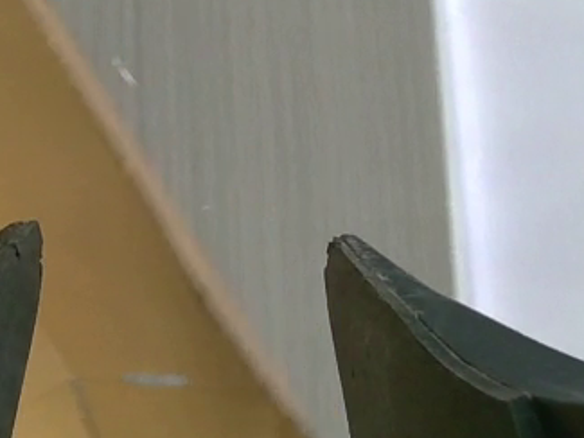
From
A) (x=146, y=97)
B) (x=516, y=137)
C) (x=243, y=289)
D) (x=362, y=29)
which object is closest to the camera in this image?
(x=146, y=97)

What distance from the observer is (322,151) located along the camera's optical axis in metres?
0.575

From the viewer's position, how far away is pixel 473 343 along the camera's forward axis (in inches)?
3.60

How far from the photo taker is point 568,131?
0.626 metres

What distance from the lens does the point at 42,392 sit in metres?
0.398

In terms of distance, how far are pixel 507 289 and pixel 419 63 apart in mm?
221

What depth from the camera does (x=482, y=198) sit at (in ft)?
2.269

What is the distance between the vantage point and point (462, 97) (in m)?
0.692

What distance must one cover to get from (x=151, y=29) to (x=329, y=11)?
0.174m

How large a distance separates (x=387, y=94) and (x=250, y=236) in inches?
7.68

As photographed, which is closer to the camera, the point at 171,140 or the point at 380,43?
the point at 171,140

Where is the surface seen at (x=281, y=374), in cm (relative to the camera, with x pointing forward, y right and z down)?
(53.7, -0.9, 11.5)

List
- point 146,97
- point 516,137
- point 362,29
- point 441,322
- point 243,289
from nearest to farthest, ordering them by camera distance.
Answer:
point 441,322 → point 146,97 → point 243,289 → point 362,29 → point 516,137

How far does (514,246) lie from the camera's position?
2.194ft

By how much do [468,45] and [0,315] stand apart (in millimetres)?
648

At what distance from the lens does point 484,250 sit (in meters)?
0.689

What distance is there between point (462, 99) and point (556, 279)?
183 millimetres

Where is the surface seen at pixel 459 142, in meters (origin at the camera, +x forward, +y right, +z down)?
(0.685, 0.155, -0.073)

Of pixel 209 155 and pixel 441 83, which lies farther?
pixel 441 83

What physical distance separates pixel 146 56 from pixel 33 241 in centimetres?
36.5

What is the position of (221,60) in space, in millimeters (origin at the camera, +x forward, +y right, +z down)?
(519, -53, -119)

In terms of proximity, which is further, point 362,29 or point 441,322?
point 362,29

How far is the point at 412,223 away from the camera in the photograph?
2.082ft
